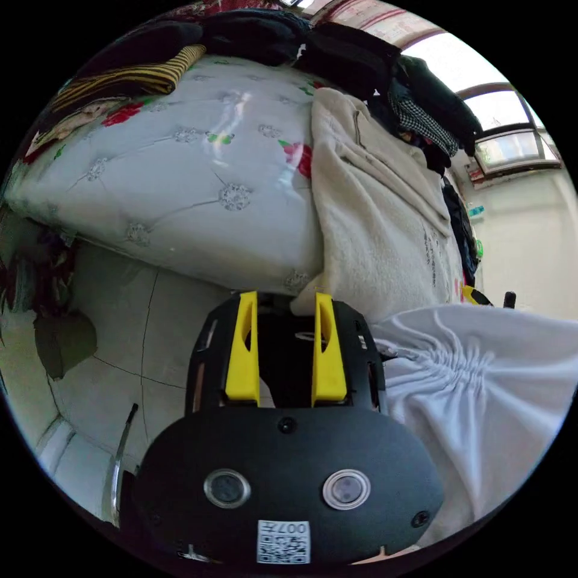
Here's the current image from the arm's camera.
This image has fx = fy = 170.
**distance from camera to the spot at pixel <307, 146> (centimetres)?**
around 23.5 cm

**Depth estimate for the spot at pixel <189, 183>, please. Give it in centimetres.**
around 15.4 cm

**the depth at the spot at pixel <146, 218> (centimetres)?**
around 14.4 cm

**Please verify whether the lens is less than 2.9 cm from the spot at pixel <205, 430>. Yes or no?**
no

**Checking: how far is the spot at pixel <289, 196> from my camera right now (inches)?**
around 8.2 in

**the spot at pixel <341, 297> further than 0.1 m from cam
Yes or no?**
yes

